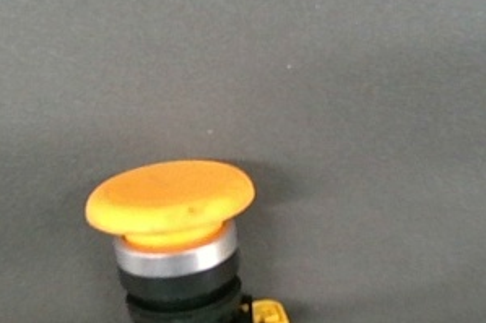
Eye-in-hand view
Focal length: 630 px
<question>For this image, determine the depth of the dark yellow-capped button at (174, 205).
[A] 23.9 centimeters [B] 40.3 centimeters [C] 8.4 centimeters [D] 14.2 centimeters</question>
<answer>D</answer>
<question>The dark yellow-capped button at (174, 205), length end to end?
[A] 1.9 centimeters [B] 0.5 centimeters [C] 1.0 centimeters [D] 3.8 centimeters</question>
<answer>D</answer>
